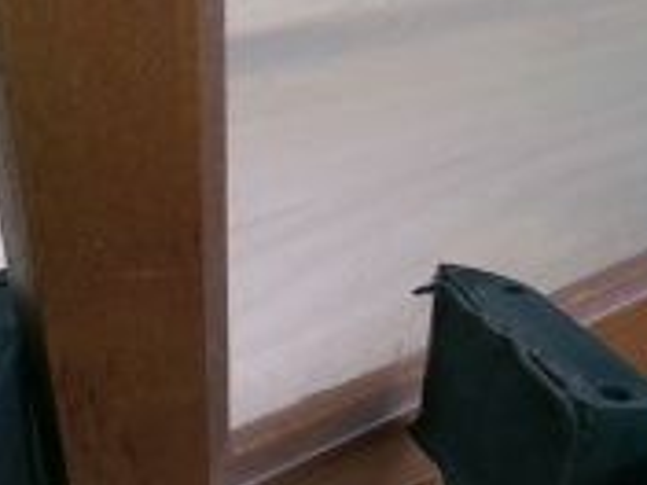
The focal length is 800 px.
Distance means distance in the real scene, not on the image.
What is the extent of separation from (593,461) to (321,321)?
3.2 cm

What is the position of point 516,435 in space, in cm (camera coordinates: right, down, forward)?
(1.9, 1.9, 8.4)

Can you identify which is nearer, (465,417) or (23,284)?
(23,284)

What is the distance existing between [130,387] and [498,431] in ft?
0.127

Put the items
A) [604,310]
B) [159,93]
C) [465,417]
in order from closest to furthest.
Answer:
1. [159,93]
2. [465,417]
3. [604,310]

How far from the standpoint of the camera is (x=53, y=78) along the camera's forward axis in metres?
0.061

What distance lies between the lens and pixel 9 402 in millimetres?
72

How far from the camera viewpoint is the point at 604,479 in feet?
0.249

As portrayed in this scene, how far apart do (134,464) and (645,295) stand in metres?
0.113

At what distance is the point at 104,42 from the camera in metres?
0.062

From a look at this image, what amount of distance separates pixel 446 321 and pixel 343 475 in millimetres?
23

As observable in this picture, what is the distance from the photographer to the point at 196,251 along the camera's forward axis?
7.3 centimetres

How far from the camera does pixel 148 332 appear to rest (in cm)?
7.3

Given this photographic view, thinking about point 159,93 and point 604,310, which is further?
point 604,310

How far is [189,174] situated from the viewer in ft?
0.229

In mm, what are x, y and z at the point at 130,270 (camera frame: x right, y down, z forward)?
(-17, 2, 70)

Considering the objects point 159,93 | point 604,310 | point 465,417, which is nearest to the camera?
point 159,93

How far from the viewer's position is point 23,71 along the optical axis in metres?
0.059

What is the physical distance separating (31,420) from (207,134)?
3.5 cm

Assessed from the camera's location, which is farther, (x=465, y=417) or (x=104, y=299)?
(x=465, y=417)

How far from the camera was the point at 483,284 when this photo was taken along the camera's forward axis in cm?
9.8

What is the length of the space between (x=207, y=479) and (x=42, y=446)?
18 mm

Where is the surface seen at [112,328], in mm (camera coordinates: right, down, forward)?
(-19, 8, 71)
